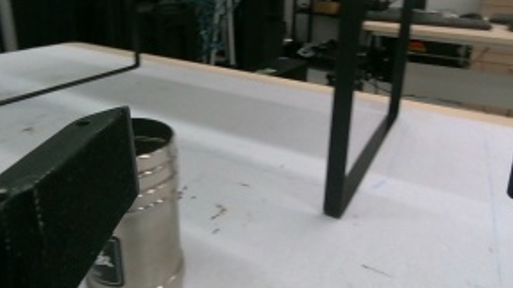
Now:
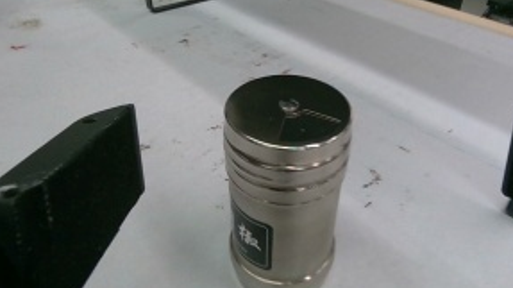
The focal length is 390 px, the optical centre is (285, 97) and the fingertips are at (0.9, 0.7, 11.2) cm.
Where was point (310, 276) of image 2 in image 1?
[161, 286]
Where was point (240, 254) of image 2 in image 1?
[95, 283]
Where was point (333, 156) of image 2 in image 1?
[161, 166]
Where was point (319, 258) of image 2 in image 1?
[167, 267]
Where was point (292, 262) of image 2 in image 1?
[143, 272]
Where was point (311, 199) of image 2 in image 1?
[150, 204]
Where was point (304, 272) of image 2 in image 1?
[156, 283]
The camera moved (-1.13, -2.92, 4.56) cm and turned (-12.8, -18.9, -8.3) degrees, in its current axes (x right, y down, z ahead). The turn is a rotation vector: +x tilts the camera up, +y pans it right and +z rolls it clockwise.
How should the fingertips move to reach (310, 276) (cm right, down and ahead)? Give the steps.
In image 1: (161, 286)
Lens distortion: small
Corrected for the turn = (161, 286) rotated by (12.8, 18.9, 8.3) degrees = (281, 172)
Parallax in y = 172 - 276 = -104 px
Pixels from centre = 172 - 97 = 75 px
Depth = (focal length * move down - pixels from centre * move ahead) / parallax = (390 * (-2.92) - 75 * 4.56) / (-104) = (-1138.8 - 342) / (-104) = -1480.8 / (-104) = 14.2 cm
Right of the camera = (x - centre x) * depth / focal length = (310 - 285) * 14.2 / 390 = 0.9 cm
Down from the camera = (y - centre y) * depth / focal length = (276 - 97) * 14.2 / 390 = 6.5 cm
Offset = (right, down, depth) - fingertips = (0.9, 6.5, 14.2) - (0.9, 0.7, 11.2) = (0.0, 5.8, 3.0) cm
Between the fingers? no
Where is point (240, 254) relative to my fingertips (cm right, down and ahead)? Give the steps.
In image 1: (95, 283)
Lens distortion: small
Corrected for the turn = (95, 283) rotated by (12.8, 18.9, 8.3) degrees = (229, 157)
Parallax in y = 157 - 254 = -97 px
Pixels from centre = 157 - 97 = 60 px
Depth = (focal length * move down - pixels from centre * move ahead) / parallax = (390 * (-2.92) - 60 * 4.56) / (-97) = (-1138.8 - 273.6) / (-97) = -1412.4 / (-97) = 14.6 cm
Right of the camera = (x - centre x) * depth / focal length = (240 - 285) * 14.6 / 390 = -1.7 cm
Down from the camera = (y - centre y) * depth / focal length = (254 - 97) * 14.6 / 390 = 5.9 cm
Offset = (right, down, depth) - fingertips = (-1.7, 5.9, 14.6) - (0.9, 0.7, 11.2) = (-2.6, 5.2, 3.4) cm
Between the fingers? no
